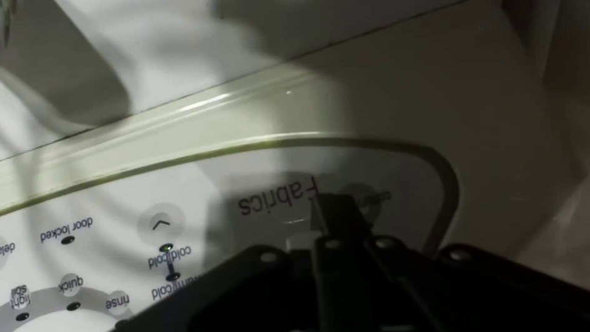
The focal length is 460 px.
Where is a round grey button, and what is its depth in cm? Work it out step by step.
Location: (161, 221)
Edge pixels: (138, 231), (184, 216)
Size in pixels = √((184 − 138)² + (231 − 216)²) = 48 px
Physical size ≈ 2.1 cm
Depth = focal length × physical size / size in pixels = 460 × 2.1 / 48 = 20.1 cm
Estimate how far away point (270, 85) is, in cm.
20.3
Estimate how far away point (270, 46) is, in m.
0.200
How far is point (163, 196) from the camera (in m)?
0.195
